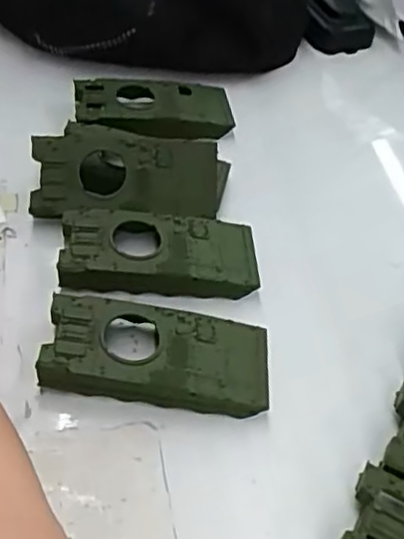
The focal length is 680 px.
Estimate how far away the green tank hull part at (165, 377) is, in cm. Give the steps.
Edge pixels: (41, 348), (268, 383)
Actual size ≈ 10.9 cm
Size in the image = sqrt((268 - 41)^2 + (383 - 348)^2) = 230 px
Distance from the camera = focal length * actual size / size in the image = 680 * 10.9 / 230 = 32.2 cm
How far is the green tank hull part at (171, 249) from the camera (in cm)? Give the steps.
Edge pixels: (59, 252), (256, 263)
Actual size ≈ 10.7 cm
Size in the image = sqrt((256 - 59)^2 + (263 - 252)^2) = 197 px
Distance from the camera = focal length * actual size / size in the image = 680 * 10.7 / 197 = 36.9 cm
